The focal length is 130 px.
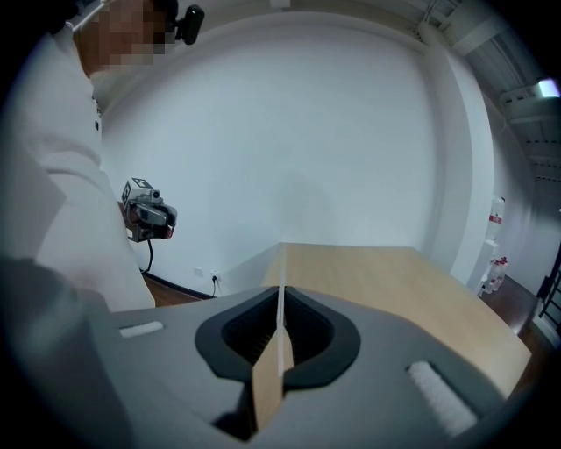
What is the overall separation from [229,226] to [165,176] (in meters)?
0.73

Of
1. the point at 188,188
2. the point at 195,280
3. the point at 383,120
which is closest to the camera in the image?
the point at 383,120

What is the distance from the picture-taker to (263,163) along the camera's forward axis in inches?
29.90

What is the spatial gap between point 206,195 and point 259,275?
0.71 metres

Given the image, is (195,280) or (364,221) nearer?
(364,221)

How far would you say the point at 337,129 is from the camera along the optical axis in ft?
2.14

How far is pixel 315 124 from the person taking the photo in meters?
0.66

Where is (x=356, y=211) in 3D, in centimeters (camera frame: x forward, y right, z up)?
(75.0, 45.9, 6.4)

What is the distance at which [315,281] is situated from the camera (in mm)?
511

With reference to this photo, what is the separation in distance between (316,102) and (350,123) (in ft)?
0.78

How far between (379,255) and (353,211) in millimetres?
321

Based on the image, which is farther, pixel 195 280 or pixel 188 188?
pixel 195 280

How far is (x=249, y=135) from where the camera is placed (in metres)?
0.72

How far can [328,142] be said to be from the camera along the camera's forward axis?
679 mm

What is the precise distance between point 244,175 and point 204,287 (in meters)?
1.13

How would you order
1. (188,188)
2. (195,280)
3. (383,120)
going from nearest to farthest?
(383,120) → (188,188) → (195,280)

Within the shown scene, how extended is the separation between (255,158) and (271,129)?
202mm

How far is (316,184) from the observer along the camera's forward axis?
74.8 cm

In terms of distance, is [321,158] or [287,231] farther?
[287,231]

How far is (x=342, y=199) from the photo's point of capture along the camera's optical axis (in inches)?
29.38

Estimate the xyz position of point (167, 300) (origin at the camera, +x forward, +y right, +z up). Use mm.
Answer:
(1233, -1454, -1000)

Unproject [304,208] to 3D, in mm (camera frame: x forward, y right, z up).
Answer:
(790, 139, 84)

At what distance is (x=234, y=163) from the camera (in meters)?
0.78
